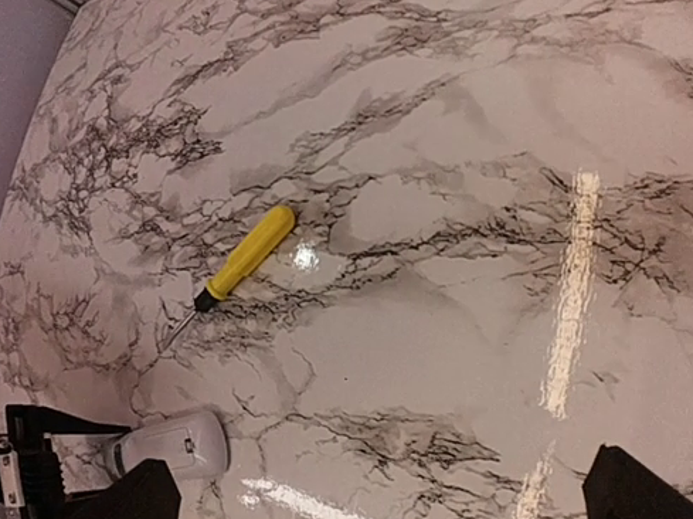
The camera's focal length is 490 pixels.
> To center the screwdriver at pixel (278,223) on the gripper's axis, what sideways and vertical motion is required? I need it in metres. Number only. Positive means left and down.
[+0.06, +0.04]
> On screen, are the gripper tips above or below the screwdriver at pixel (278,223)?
below
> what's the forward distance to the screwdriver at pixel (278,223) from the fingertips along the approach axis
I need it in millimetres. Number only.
229
